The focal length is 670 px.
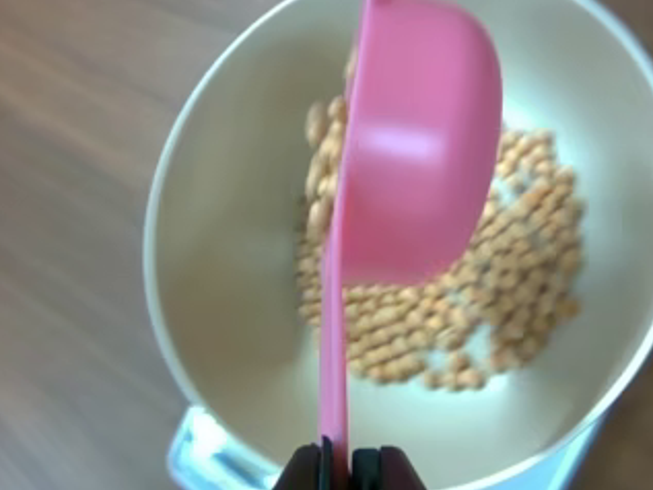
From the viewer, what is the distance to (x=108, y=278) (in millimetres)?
370

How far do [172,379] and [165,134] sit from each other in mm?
135

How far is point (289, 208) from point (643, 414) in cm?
15.6

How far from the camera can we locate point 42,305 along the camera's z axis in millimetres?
386

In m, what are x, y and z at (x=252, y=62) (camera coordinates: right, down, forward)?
(-0.027, -0.066, 0.242)

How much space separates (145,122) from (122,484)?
196 mm

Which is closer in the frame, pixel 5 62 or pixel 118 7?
pixel 118 7

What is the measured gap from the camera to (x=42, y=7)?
0.450m

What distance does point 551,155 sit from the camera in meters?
0.233

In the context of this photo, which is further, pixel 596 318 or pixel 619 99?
pixel 596 318

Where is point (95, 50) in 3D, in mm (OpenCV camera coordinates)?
(-143, -121, 418)

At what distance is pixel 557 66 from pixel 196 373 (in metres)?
0.150

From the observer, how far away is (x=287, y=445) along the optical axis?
0.207 meters

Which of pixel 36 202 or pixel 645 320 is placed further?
pixel 36 202

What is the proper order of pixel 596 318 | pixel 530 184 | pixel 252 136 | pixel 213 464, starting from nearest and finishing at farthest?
pixel 596 318 < pixel 530 184 < pixel 252 136 < pixel 213 464

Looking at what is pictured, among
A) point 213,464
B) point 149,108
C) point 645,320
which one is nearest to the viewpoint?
point 645,320

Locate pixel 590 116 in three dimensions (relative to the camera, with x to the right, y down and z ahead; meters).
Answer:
(0.084, -0.041, 0.209)

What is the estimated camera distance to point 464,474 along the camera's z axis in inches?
6.92

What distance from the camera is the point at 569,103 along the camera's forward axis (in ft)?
0.702

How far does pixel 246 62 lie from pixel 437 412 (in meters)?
0.141

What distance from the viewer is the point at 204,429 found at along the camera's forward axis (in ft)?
0.995

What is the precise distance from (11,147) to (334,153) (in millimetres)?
265

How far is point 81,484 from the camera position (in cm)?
34.6
